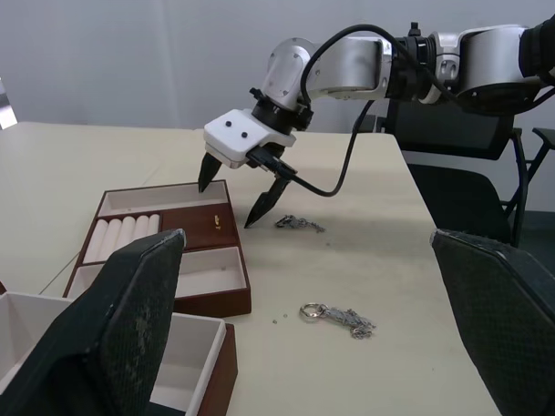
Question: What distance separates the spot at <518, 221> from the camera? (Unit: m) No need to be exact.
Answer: 1.10 m

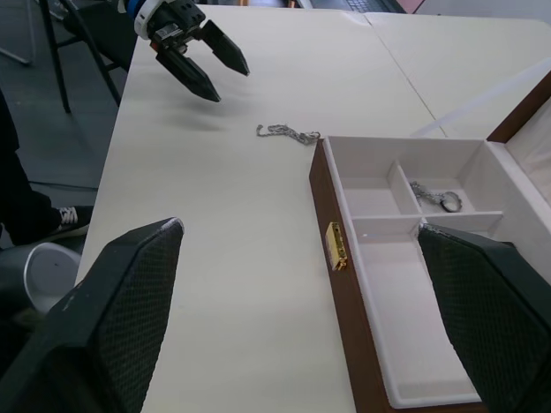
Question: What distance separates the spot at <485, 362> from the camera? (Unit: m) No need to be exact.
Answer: 0.07 m

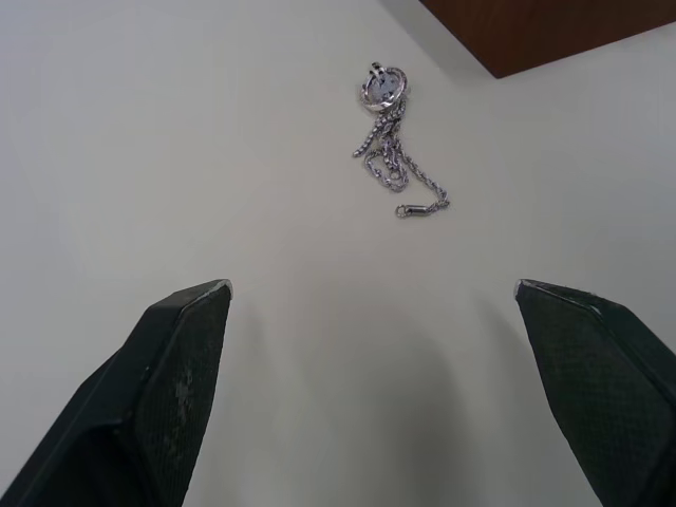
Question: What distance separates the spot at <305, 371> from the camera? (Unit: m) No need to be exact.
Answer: 0.12 m

